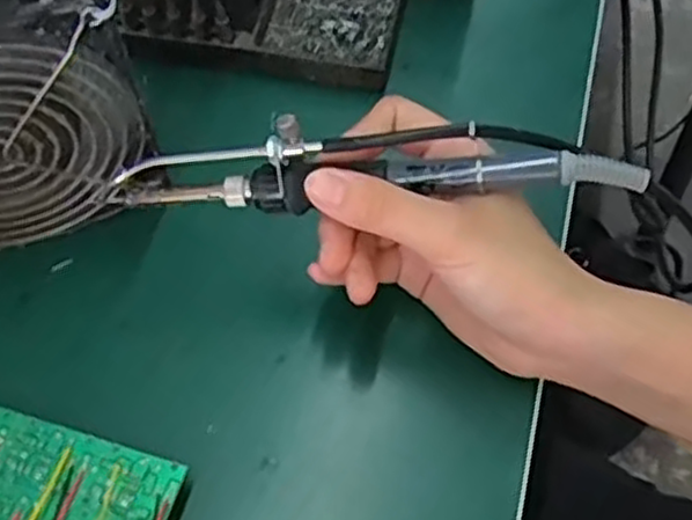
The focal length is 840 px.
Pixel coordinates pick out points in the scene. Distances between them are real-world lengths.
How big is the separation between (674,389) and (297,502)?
0.151 metres

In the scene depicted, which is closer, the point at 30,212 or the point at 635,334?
the point at 635,334

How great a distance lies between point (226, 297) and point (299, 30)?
0.532 feet

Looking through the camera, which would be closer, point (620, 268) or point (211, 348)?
point (211, 348)

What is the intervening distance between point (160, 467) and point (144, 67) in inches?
8.33

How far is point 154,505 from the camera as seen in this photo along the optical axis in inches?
12.28

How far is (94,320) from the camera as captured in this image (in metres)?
0.360

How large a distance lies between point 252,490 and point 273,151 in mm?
129

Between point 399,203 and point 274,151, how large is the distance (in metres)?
0.051

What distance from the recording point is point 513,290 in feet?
0.991

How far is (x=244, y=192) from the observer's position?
1.083 feet

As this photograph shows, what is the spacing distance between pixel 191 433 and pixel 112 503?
0.038 m

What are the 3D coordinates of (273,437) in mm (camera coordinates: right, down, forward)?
(-29, 70, 336)

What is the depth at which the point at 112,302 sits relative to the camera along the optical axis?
0.365m

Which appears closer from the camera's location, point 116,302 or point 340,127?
point 116,302

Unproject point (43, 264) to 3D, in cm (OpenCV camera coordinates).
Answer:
(-13.6, 0.2, 38.3)

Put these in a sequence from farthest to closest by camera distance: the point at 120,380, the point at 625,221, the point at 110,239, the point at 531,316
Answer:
the point at 625,221
the point at 110,239
the point at 120,380
the point at 531,316

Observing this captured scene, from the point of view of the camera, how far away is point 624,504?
507 millimetres

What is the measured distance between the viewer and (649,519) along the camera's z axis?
1.649ft

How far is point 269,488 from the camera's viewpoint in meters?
0.327

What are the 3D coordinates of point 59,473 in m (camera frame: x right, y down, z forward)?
(-0.107, 0.079, 0.319)

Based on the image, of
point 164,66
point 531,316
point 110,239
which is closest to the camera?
point 531,316

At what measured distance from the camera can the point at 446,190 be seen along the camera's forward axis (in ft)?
1.036
